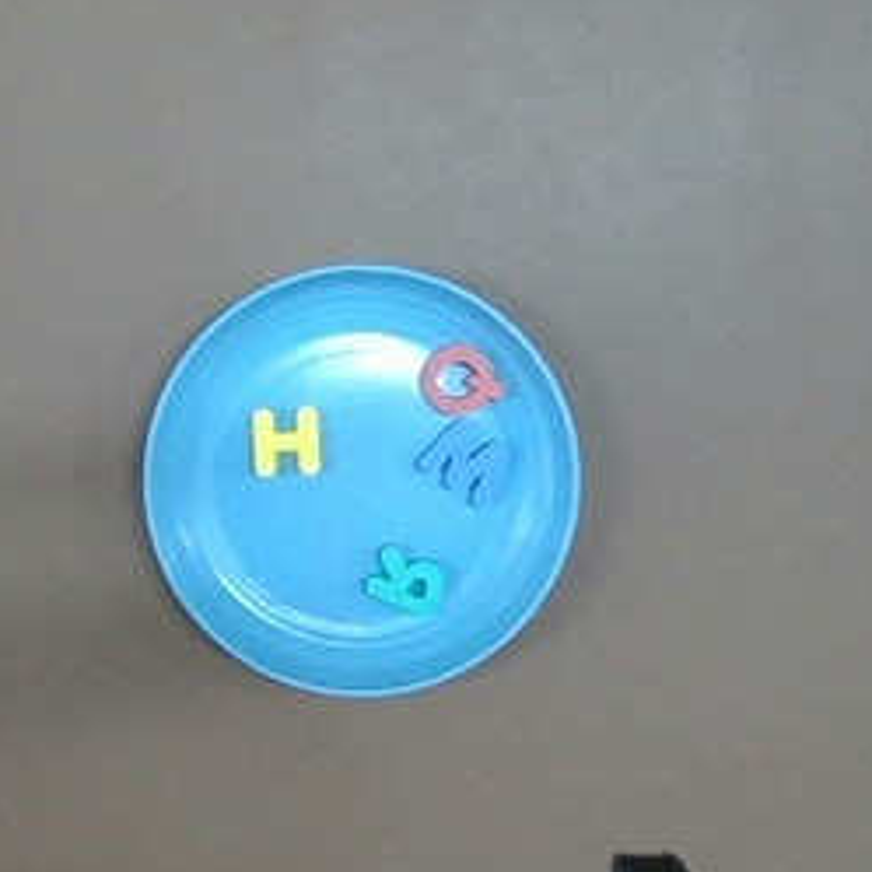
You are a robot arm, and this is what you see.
Can you estimate how wide the blue plate located at (229,562) actually is in inches? Round it.
around 8 inches
How far does the blue plate located at (229,562) lie from the point of view of this shot in inches? Round it.
around 25 inches
